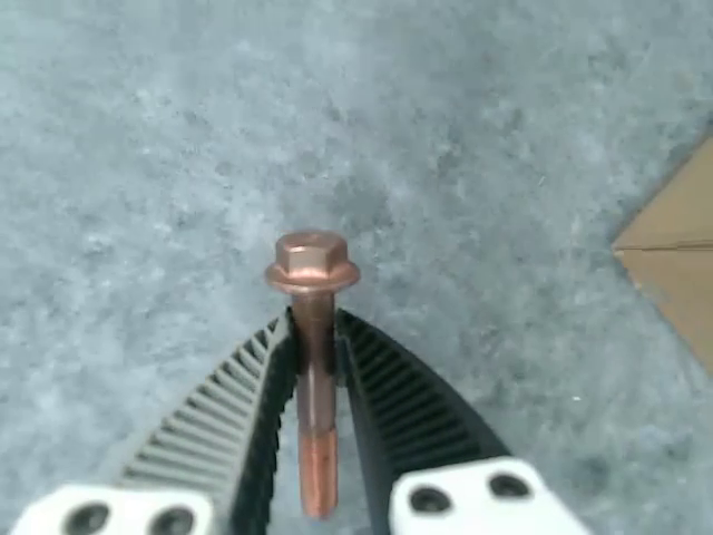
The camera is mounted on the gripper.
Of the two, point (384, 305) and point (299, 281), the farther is point (384, 305).
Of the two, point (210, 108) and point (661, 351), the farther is point (661, 351).
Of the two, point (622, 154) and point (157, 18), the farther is point (622, 154).
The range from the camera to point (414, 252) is 14.1 cm.
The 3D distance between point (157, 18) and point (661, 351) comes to 17.1 cm.
